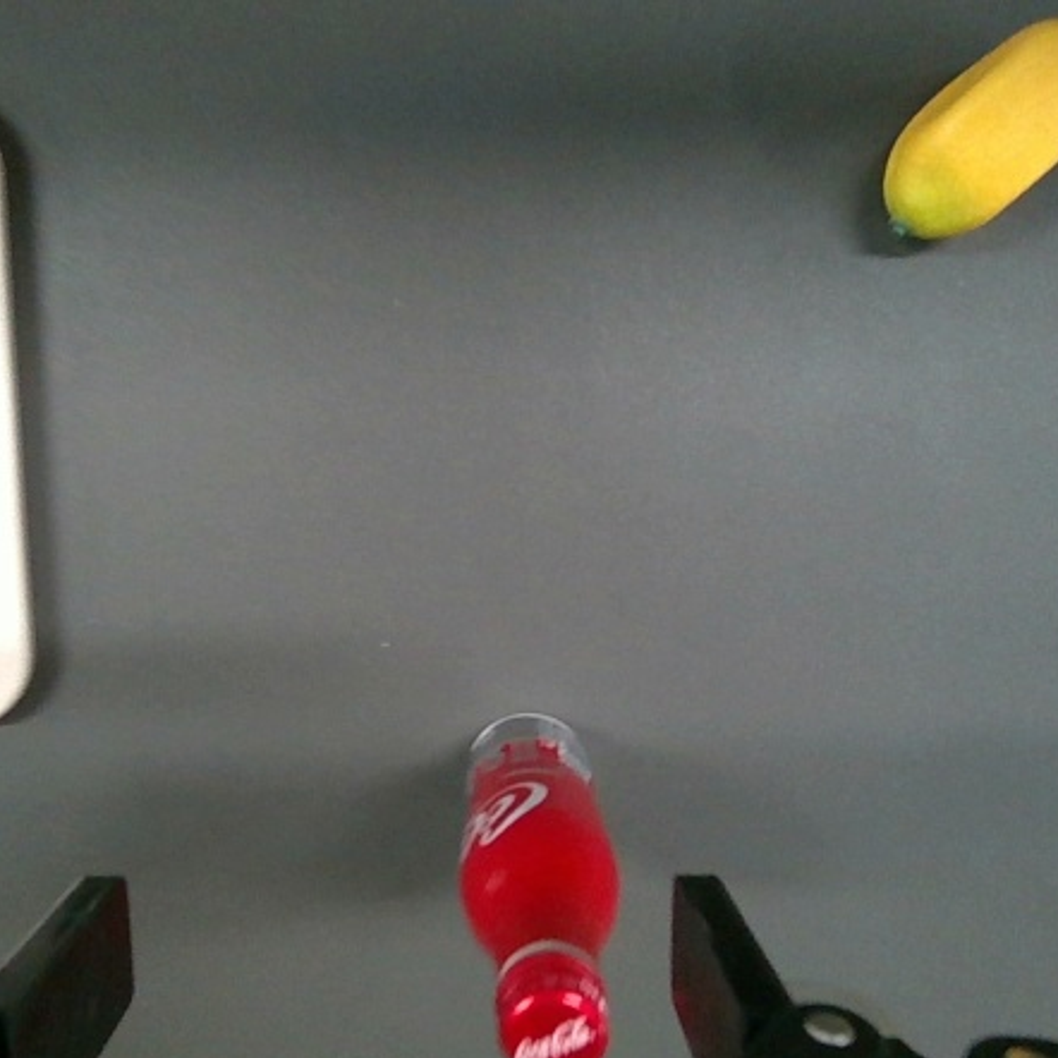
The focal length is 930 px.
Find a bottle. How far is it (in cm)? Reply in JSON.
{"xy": [537, 855], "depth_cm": 27.4}
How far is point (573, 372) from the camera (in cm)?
37.4
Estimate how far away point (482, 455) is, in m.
0.379
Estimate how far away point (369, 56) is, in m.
0.357
